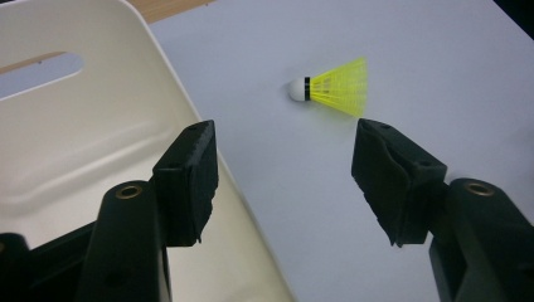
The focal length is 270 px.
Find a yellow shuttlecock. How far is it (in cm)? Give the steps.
Pixel: (336, 88)
Opposite edges: (290, 87), (365, 87)
Span in pixels = 365 - 290 = 75 px
Real span ~ 7.9 cm
Distance = focal length * real span / span in pixels = 270 * 7.9 / 75 = 28.4 cm
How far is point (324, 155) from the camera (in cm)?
30.2
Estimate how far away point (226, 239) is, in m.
0.256
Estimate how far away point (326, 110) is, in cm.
32.2
